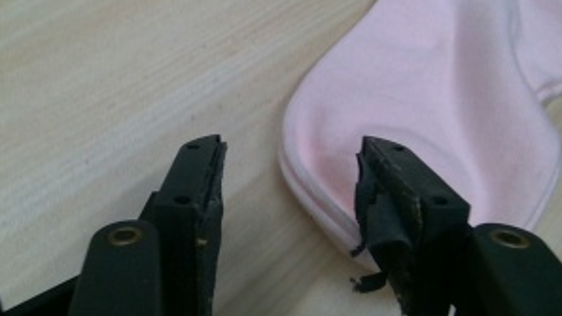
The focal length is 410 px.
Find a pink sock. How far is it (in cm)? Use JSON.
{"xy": [487, 31], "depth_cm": 15.4}
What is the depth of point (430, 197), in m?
0.07
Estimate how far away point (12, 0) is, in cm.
13.9
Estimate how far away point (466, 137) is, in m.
0.13
